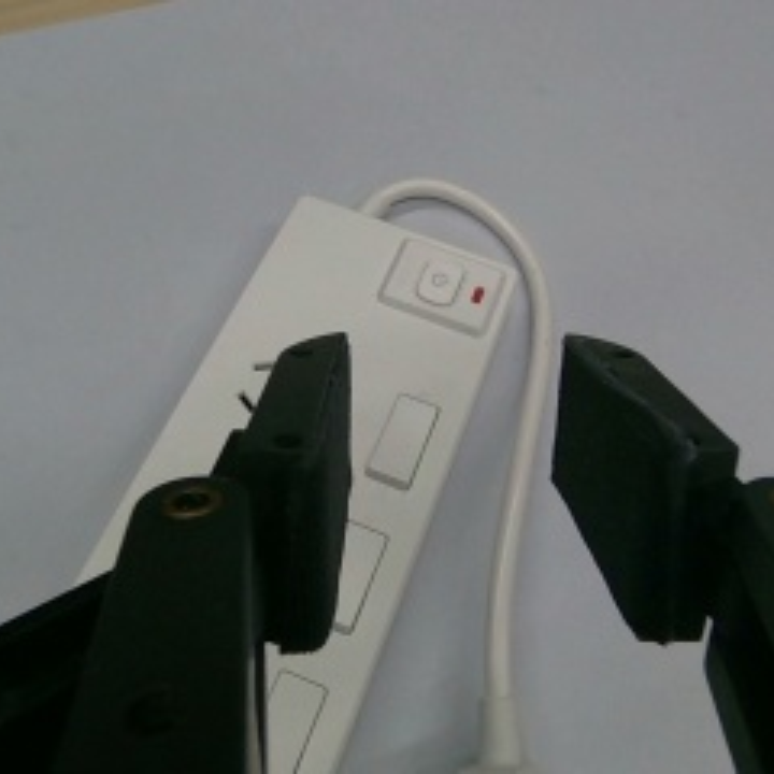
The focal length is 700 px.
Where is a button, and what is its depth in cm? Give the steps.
Position in the image: (404, 436)
Opposite edges: (385, 483), (417, 402)
Apparent size = sqrt((417 - 385)^2 + (483 - 402)^2) = 87 px
Real size ≈ 2.8 cm
Depth = focal length * real size / apparent size = 700 * 2.8 / 87 = 22.5 cm
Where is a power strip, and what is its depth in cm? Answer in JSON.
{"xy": [356, 278], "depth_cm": 23.9}
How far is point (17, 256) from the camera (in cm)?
26.3
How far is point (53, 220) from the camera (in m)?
0.271
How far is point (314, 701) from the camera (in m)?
0.182
